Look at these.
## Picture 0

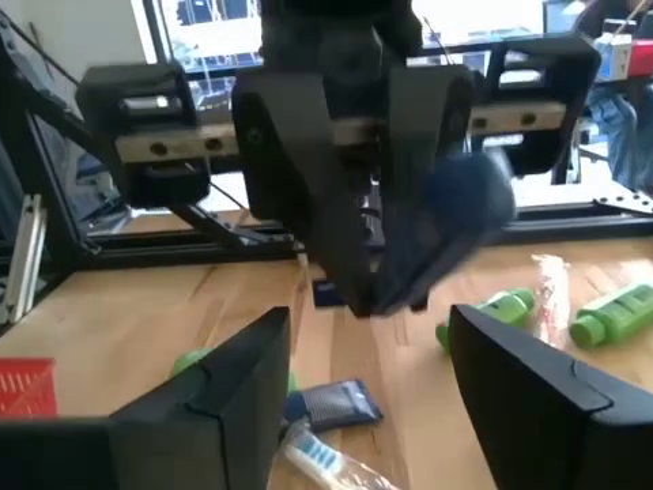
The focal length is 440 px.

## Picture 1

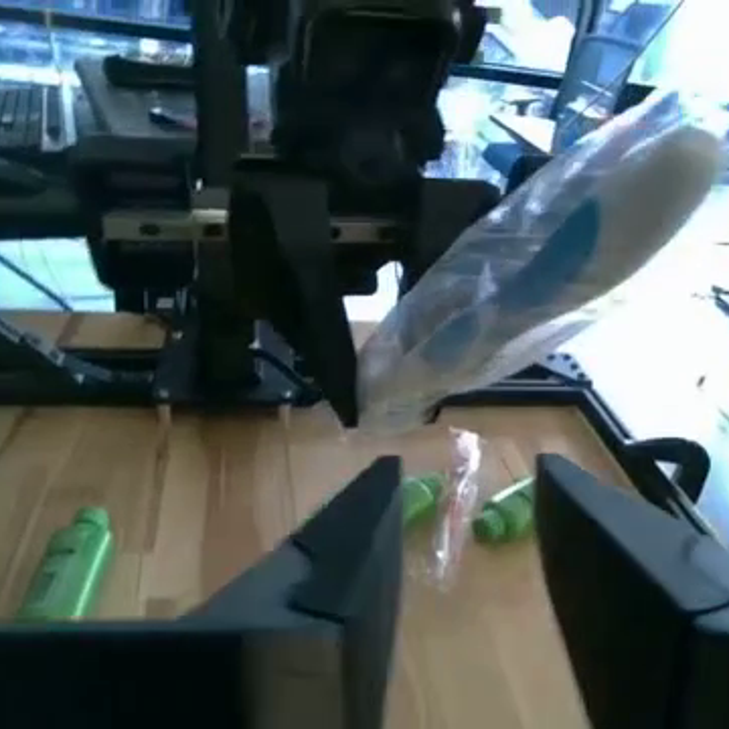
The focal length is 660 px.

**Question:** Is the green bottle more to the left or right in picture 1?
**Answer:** Left

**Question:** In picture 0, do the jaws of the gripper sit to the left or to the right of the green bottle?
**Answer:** Left

